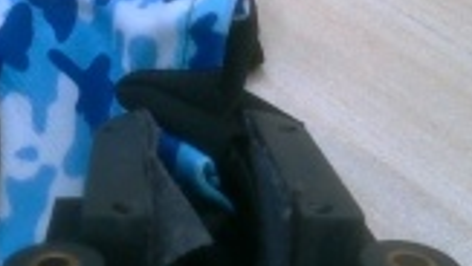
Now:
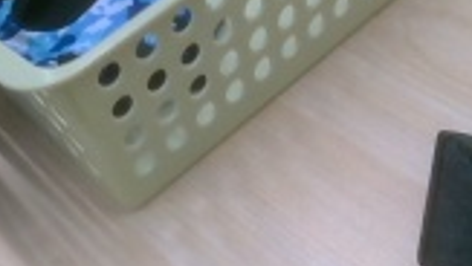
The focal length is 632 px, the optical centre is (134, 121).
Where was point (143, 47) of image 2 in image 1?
out of view
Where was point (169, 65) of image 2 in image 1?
out of view
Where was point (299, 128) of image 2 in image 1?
out of view
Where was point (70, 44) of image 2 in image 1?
out of view
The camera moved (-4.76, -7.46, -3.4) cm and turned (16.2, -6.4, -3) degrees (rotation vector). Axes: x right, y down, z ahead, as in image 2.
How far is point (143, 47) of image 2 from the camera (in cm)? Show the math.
Same point in image 1: out of view, so can't triangulate
Depth ≈ 20.3 cm
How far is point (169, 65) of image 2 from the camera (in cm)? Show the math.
Same point in image 1: out of view, so can't triangulate
Depth ≈ 20.8 cm
